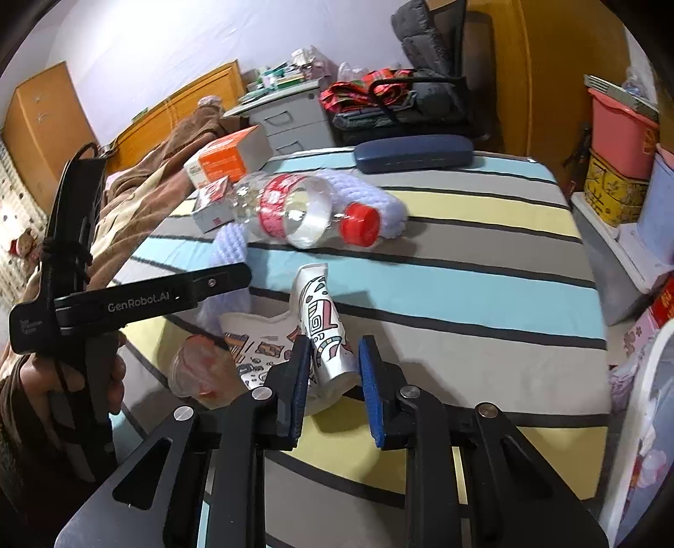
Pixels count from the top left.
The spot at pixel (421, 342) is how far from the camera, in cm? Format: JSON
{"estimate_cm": 14.0}

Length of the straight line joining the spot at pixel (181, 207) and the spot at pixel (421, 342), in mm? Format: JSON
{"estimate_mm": 437}

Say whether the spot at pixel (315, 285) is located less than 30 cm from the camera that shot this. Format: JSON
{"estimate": true}

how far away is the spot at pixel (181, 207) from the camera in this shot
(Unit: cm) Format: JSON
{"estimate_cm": 39.4}

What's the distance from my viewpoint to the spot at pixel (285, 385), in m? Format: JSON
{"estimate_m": 0.081}

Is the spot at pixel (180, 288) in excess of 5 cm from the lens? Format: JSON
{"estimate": true}

